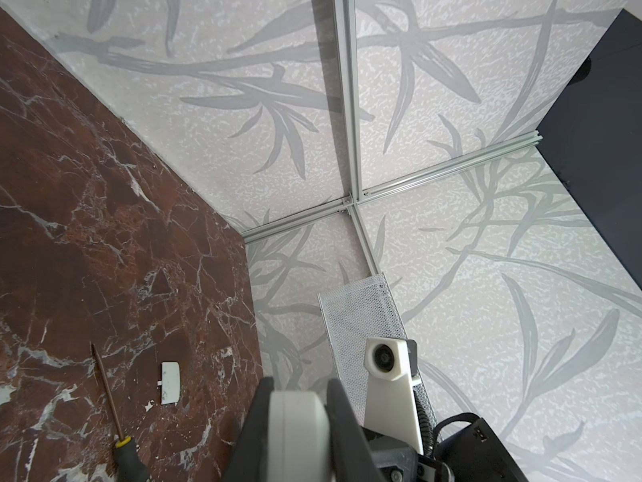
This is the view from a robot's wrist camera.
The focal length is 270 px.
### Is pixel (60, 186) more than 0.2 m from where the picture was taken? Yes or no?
Yes

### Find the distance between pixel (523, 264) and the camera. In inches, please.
Approximately 29.6 in.

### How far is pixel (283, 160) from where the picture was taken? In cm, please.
Close to 66.2 cm.

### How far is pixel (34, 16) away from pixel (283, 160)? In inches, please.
17.4 in

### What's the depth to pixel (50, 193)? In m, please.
Around 0.272 m.

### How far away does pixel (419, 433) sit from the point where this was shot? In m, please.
Somewhere near 0.229 m.

